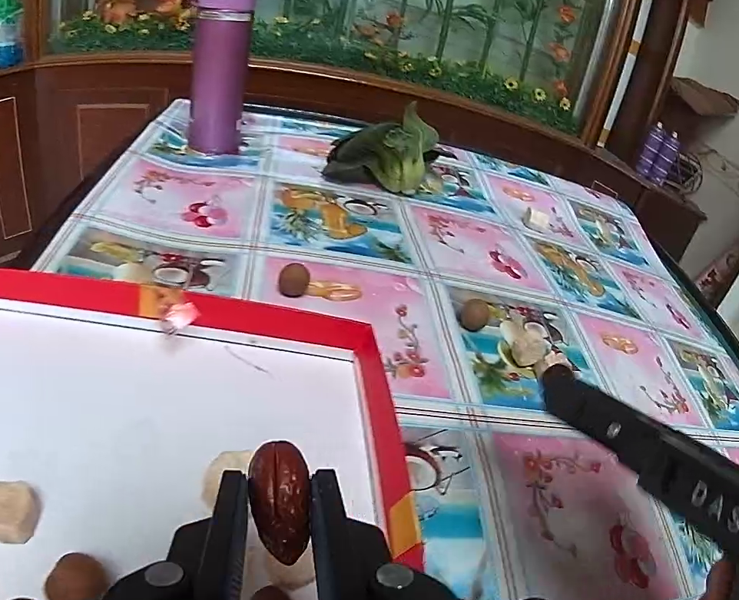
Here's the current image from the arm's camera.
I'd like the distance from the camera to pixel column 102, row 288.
I'd estimate 23.2 cm.
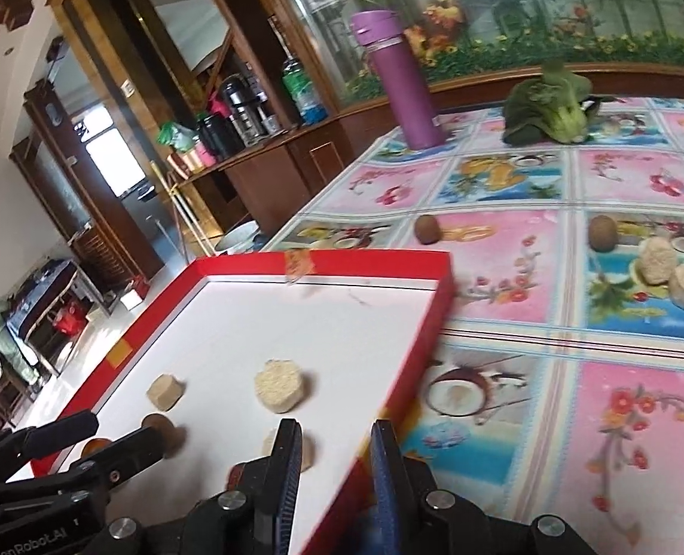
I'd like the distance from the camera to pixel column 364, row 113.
I'd estimate 135.4 cm.
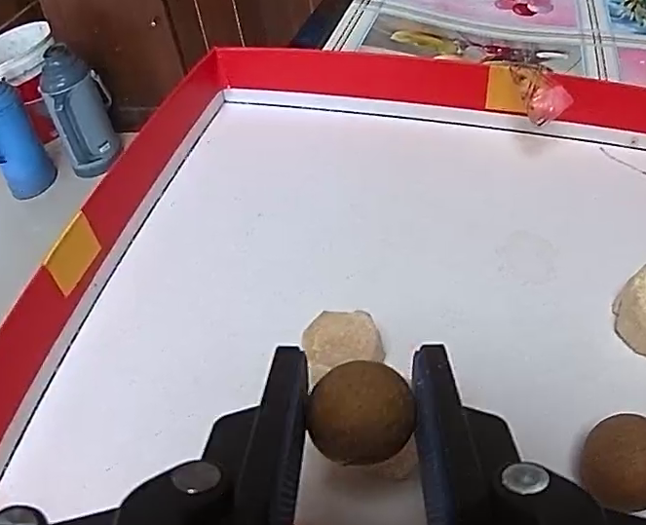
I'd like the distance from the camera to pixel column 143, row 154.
I'd estimate 22.1 cm.
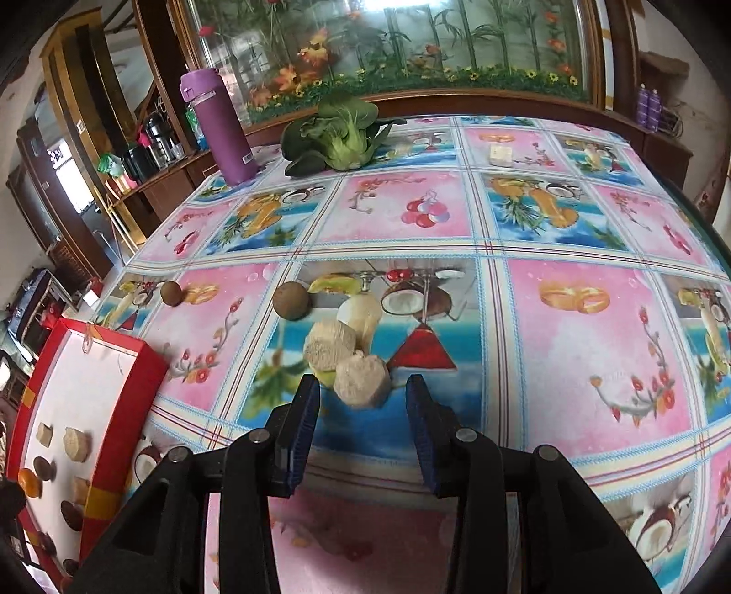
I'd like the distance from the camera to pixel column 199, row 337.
I'd estimate 18.3 cm.
